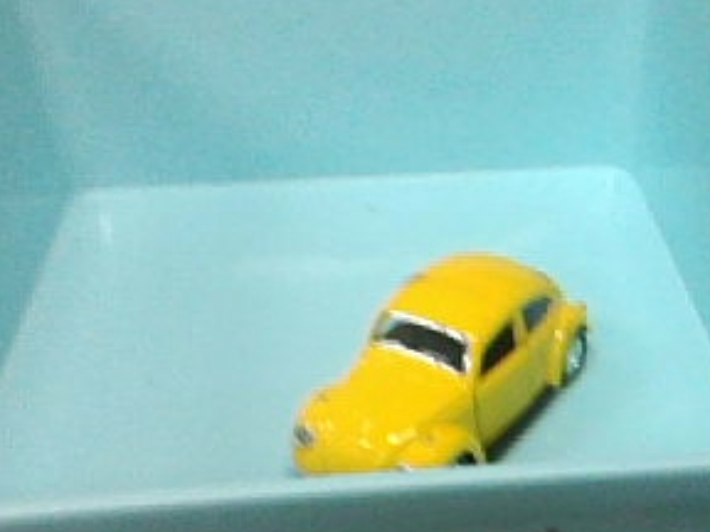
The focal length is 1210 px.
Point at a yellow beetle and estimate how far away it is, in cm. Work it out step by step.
Pixel: (477, 333)
Edge pixels: (378, 318), (492, 442)
Apparent size = √((492 - 378)² + (442 - 318)²) = 168 px
True size ≈ 4.6 cm
Distance from the camera = focal length · true size / apparent size = 1210 · 4.6 / 168 = 33.1 cm
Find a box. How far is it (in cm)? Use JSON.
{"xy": [104, 205], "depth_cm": 46.1}
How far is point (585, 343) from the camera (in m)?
0.383
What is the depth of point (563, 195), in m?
0.467
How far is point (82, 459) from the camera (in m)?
0.337
